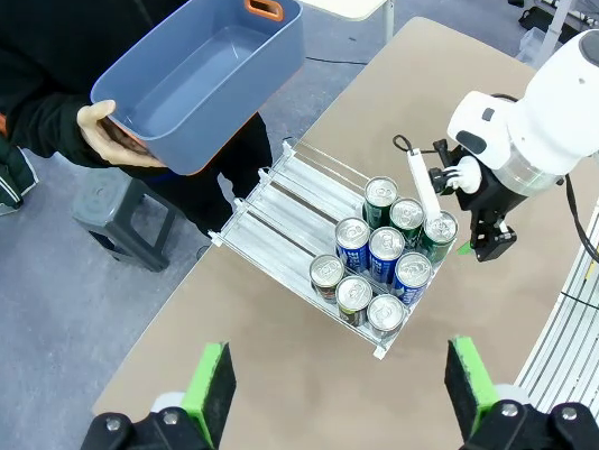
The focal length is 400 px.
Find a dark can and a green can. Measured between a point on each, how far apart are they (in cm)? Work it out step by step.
Dark can: at (387, 240), depth ≈ 57.3 cm
Green can: at (436, 238), depth ≈ 57.1 cm
Offset in the image plane ≈ 7.2 cm
Depth offset = 57.3 − 57.1 = 0.2 cm
Distance = √(offset in the image plane² + depth offset²) = √(7.2² + 0.2²) = 7.2 cm
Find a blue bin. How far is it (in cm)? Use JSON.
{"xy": [202, 72], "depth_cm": 58.3}
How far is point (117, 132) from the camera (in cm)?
50.8
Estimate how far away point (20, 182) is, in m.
1.75
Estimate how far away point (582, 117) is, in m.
0.28
